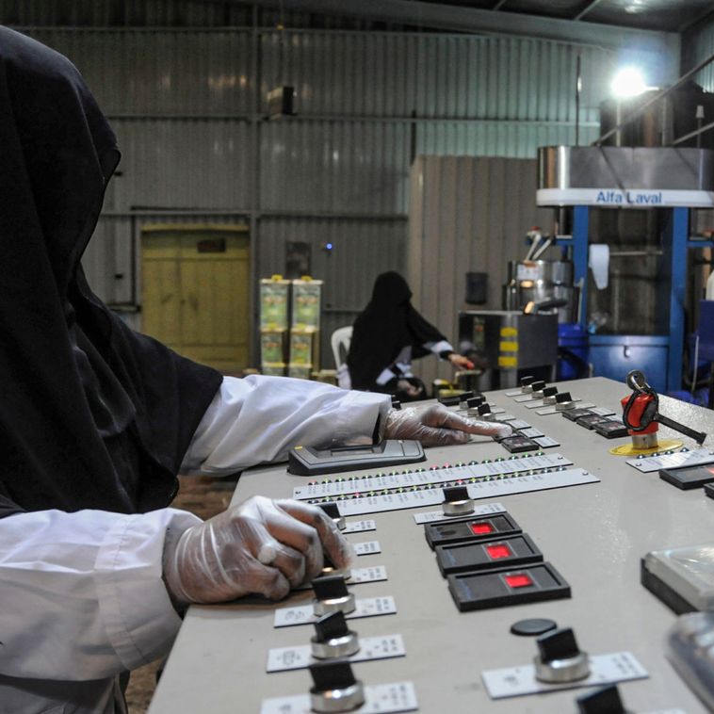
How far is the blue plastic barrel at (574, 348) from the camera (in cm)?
488.7
